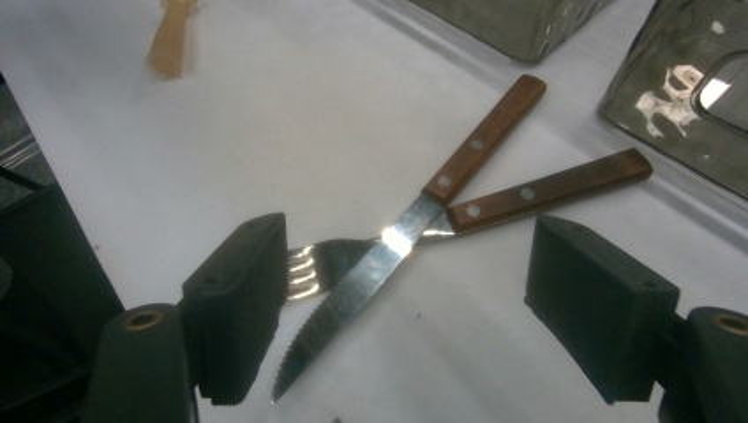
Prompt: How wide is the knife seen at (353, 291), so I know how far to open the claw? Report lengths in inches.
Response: 0.5 in

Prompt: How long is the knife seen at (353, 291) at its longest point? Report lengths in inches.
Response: 7.8 in

